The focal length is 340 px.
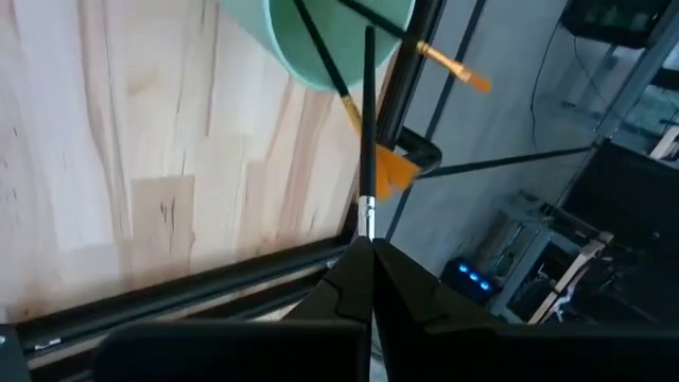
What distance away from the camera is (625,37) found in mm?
2111

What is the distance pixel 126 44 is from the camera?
19.7 cm

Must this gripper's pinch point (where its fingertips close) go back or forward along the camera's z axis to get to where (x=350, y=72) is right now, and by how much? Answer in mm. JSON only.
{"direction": "forward", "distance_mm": 67}

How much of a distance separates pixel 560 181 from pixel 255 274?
13.282ft

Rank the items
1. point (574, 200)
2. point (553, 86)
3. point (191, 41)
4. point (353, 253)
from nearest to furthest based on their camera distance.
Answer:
point (353, 253), point (191, 41), point (553, 86), point (574, 200)

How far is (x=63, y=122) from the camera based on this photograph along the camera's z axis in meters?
0.198

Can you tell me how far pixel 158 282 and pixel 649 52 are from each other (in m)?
2.988

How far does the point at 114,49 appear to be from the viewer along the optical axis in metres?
0.195

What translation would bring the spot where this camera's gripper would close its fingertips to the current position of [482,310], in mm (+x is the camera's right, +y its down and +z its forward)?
(15, 3, -46)

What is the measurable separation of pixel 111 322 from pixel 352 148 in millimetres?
262

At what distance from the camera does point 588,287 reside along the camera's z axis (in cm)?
284.7

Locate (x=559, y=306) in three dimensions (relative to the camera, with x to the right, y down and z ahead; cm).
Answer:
(181.7, 93.5, 284.2)

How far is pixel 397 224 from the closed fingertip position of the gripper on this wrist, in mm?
2170

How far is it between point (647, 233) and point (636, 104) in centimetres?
100.9

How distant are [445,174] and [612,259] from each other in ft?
5.617

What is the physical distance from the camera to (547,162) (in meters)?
3.398

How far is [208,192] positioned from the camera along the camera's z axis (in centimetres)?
28.4

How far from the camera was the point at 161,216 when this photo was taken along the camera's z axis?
26.9 centimetres

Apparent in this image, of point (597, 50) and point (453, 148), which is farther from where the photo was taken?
point (597, 50)

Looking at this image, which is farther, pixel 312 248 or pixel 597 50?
pixel 597 50

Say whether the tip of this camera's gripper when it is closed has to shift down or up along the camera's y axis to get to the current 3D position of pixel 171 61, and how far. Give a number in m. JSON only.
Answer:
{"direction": "up", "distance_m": 0.101}

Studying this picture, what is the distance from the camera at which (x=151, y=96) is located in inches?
8.64

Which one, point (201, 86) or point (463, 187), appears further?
point (463, 187)

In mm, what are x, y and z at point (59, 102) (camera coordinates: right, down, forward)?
(-157, -51, 192)

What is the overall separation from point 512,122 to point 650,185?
1.229 metres

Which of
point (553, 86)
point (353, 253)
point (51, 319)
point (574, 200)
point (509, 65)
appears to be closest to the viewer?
point (353, 253)

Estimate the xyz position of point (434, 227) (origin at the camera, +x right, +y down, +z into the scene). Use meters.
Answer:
(0.711, 0.259, 2.612)
